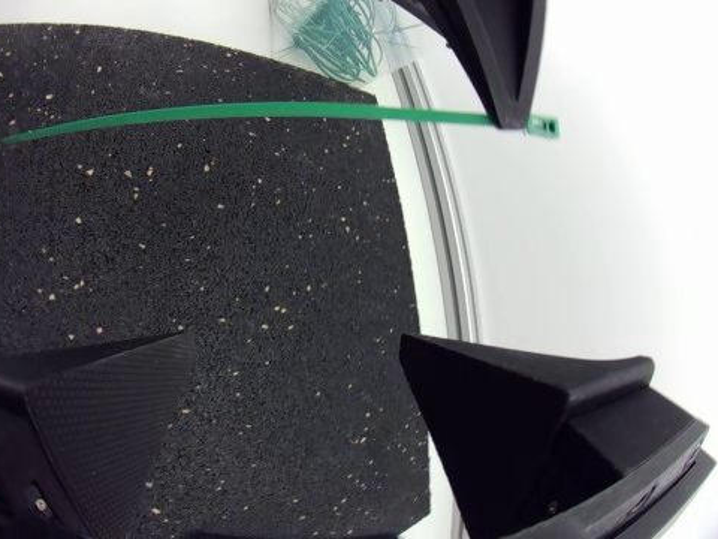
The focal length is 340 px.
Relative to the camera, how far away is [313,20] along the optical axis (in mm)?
291

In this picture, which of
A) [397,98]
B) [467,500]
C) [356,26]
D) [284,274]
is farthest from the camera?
[397,98]

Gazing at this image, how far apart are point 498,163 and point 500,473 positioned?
0.473 metres

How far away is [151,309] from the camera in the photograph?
21.1 centimetres

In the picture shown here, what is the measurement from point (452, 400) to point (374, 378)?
0.286 metres

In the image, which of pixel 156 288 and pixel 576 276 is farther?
pixel 576 276

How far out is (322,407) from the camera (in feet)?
0.978

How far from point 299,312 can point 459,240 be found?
0.897 feet

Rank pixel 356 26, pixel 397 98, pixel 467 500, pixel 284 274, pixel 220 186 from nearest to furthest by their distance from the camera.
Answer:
pixel 467 500 < pixel 220 186 < pixel 284 274 < pixel 356 26 < pixel 397 98

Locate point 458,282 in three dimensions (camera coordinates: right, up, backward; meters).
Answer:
(0.141, -0.019, -0.466)

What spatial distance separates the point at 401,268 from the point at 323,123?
192 millimetres

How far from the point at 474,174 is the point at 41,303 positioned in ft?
1.766

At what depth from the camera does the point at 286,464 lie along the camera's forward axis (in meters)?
0.263

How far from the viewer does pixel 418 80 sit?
0.502m

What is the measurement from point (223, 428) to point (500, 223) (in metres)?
0.427

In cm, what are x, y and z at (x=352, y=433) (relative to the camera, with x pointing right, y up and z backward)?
(-0.2, -16.6, -31.7)

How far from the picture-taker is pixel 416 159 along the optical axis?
19.74 inches

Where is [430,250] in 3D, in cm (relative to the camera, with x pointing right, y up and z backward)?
(10.2, 2.6, -47.7)

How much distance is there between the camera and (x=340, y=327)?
328 millimetres

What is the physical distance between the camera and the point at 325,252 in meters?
0.330

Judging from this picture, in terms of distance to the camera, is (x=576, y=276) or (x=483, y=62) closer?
(x=483, y=62)

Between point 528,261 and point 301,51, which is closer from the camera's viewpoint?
point 301,51

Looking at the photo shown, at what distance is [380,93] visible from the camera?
0.475 metres
